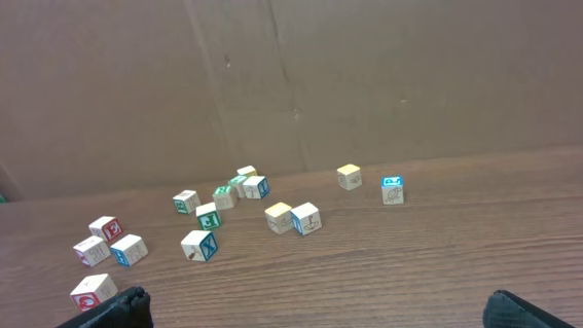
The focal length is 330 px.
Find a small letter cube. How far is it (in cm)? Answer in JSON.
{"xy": [129, 248], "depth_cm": 45.8}
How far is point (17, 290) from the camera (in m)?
0.46
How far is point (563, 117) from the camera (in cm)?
54.6
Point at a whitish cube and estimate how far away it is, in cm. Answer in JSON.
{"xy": [199, 245], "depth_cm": 43.2}
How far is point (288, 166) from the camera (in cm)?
66.6
